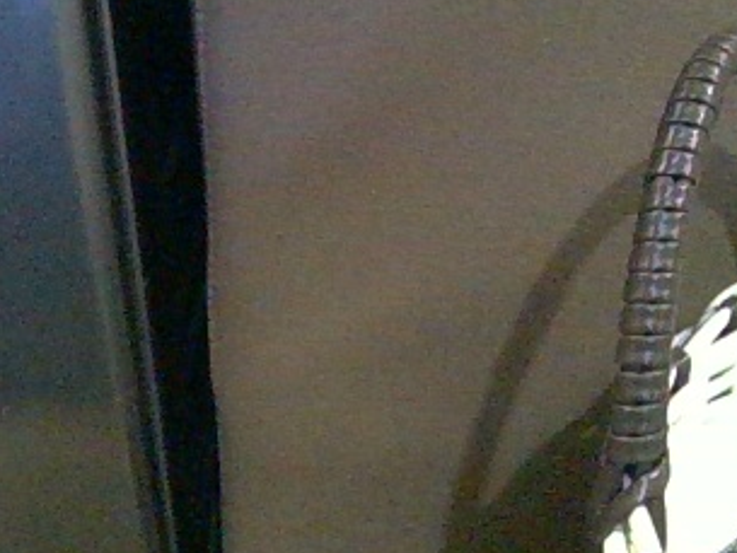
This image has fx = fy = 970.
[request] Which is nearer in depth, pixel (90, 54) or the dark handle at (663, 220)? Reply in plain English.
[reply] Of the two, pixel (90, 54) and the dark handle at (663, 220), the one nearest the camera is the dark handle at (663, 220).
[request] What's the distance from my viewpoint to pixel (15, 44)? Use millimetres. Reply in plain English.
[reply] The range from the camera to pixel (15, 44) is 268 millimetres.
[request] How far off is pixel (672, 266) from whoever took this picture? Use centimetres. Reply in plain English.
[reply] Pixel (672, 266) is at a depth of 21.1 centimetres.
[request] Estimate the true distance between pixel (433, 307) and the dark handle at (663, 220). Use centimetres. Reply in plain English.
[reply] A string stretched from pixel (433, 307) to the dark handle at (663, 220) would measure 15.6 centimetres.
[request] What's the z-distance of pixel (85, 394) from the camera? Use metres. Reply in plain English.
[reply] Pixel (85, 394) appears at a camera distance of 0.346 metres.
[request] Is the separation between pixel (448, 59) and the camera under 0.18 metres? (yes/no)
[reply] No
